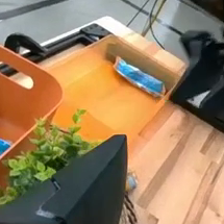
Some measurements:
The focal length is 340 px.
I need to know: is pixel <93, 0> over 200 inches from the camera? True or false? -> False.
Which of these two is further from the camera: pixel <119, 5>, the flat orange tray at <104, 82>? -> Of the pair pixel <119, 5> and the flat orange tray at <104, 82>, the one farther out is pixel <119, 5>.
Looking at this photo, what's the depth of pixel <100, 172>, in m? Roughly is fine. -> In camera coordinates, pixel <100, 172> has a depth of 0.08 meters.
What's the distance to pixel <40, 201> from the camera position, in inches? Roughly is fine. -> Pixel <40, 201> has a depth from the camera of 3 inches.
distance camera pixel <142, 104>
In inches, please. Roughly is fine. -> In camera coordinates, pixel <142, 104> has a depth of 27 inches.
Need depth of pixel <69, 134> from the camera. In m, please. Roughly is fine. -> Relative to the camera, pixel <69, 134> sits at a depth of 0.37 meters.
